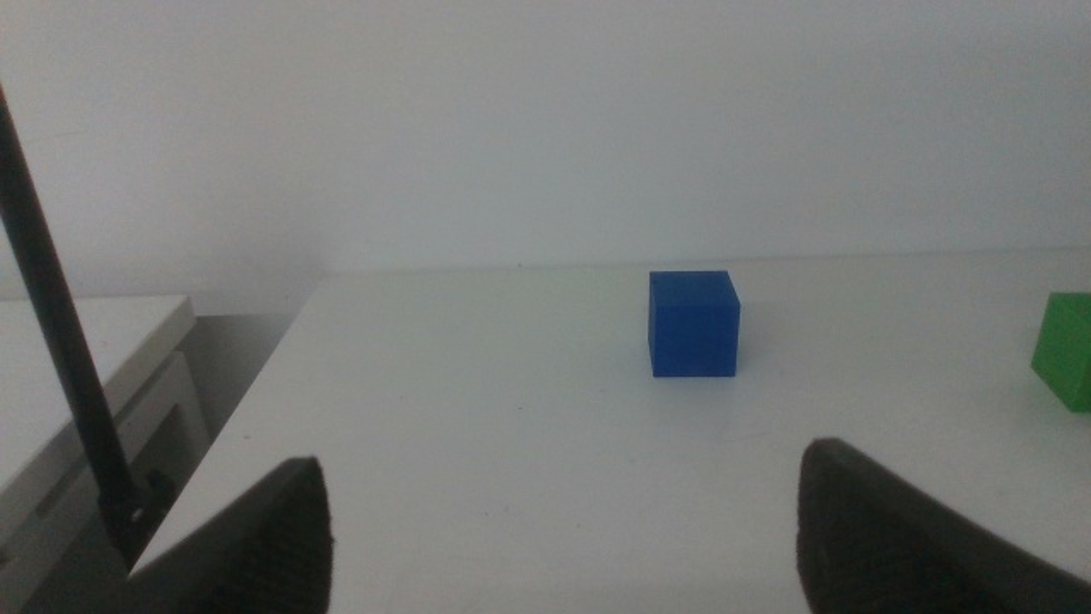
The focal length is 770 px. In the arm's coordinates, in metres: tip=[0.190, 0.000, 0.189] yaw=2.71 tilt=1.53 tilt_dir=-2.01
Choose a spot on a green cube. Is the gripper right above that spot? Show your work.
Green cube: pixel (1064, 348)
Going straight down, the gripper lands: below the picture
Gap right in the picture: about 0.282 m
Gap up in the picture: about 0.283 m
Picture right, in the arm's axes = (cos(yaw), sin(yaw)) = (cos(2.71), sin(2.71)) = (-0.908, 0.418)
Picture up, in the arm's axes = (-sin(yaw), cos(yaw)) = (-0.418, -0.908)
Move = gap right * picture right + gap up * picture up = 0.282 * (-0.908, 0.418) + 0.283 * (-0.418, -0.908) = (-0.374, -0.139) m
New position = tip + move = (0.190, 0.000) + (-0.374, -0.139) = (-0.184, -0.139) m
Distance to move = sqrt((-0.374)^2 + (-0.139)^2) = 0.399 m
Lined up (within 0.02 m)? 0.399 >= 0.02, so no
